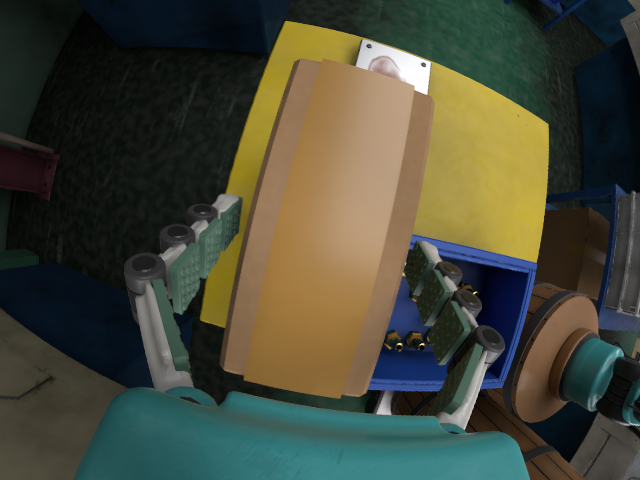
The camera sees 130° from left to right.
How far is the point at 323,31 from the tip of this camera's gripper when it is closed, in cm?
33.1

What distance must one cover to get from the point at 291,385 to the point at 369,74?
0.155 metres

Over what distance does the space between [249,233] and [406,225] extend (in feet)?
0.230

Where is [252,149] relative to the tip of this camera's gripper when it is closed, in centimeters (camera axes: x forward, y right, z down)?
(16.3, -8.3, -10.8)

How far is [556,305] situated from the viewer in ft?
1.563

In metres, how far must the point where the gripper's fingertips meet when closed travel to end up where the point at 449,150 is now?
0.273

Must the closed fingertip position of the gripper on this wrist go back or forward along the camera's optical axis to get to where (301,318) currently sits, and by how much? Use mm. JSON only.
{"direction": "back", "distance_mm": 28}

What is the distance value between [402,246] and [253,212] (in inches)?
2.68

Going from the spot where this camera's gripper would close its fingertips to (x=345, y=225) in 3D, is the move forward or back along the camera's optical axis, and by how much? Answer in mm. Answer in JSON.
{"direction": "back", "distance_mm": 28}

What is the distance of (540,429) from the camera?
3.175 feet

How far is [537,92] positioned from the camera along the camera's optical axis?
123.5 cm

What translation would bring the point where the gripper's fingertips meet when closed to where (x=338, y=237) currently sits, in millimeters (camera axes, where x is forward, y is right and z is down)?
(-28, 4, -2)

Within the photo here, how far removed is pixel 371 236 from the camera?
0.122 m

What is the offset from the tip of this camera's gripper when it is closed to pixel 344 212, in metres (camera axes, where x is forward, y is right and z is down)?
(-0.028, 0.007, -0.013)

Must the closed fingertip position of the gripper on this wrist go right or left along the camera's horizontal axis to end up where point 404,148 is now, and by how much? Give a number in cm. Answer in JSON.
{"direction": "right", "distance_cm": 3.6}

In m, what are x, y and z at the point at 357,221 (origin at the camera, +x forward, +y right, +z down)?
(0.122, 0.016, -0.008)

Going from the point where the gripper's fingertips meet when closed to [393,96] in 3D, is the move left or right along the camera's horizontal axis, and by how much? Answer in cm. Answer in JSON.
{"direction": "right", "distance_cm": 3.2}

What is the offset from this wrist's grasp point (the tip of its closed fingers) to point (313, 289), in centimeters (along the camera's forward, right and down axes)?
(-2.8, -0.7, 2.0)

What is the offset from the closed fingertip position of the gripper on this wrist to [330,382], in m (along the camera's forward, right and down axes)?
(-0.026, 0.001, 0.067)

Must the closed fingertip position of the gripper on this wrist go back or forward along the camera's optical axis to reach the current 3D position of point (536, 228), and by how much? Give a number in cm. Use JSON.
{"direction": "forward", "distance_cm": 19.5}
